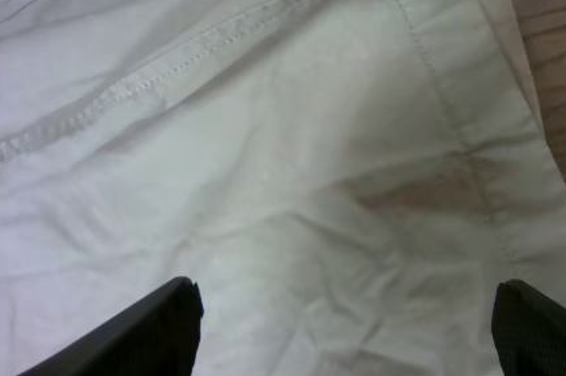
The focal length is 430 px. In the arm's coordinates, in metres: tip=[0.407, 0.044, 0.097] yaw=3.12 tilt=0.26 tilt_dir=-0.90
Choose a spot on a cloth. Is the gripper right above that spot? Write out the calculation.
Cloth: at (230, 107)
Going straight down, the gripper lands at: (384, 171)
Error right in the image ~ -0.074 m
Error up in the image ~ 0.025 m
Image right, in the arm's axes = (cos(yaw), sin(yaw)) = (cos(3.12), sin(3.12)) = (-1.000, 0.022)
Image up, in the arm's axes = (-sin(yaw), cos(yaw)) = (-0.022, -1.000)
Move = error right * image right + error up * image up = -0.074 * (-1.000, 0.022) + 0.025 * (-0.022, -1.000) = (0.073, -0.027) m
Goal = tip + move = (0.407, 0.044) + (0.073, -0.027) = (0.480, 0.017) m
Distance to move = sqrt(0.073**2 + (-0.027)**2) = 0.078 m
Lined up (within 0.02 m)? 0.078 >= 0.02, so no
